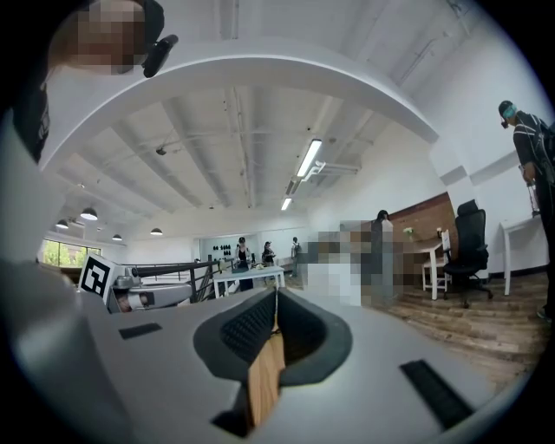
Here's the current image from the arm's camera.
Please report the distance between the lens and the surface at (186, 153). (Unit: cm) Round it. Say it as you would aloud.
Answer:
two hundred seventy-six centimetres
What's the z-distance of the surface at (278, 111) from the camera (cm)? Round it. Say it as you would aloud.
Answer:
two hundred six centimetres
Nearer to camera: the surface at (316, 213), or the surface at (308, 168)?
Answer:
the surface at (308, 168)
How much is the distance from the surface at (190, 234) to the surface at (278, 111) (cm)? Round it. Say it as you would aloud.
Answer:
six hundred fifty-two centimetres
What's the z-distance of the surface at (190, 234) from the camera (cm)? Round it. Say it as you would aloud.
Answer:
five hundred eighty-eight centimetres
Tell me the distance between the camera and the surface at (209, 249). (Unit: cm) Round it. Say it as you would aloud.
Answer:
six hundred twenty-nine centimetres
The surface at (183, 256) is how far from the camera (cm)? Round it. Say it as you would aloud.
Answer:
five hundred sixty-five centimetres
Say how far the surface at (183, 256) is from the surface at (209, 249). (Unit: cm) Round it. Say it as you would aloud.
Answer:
one hundred forty centimetres
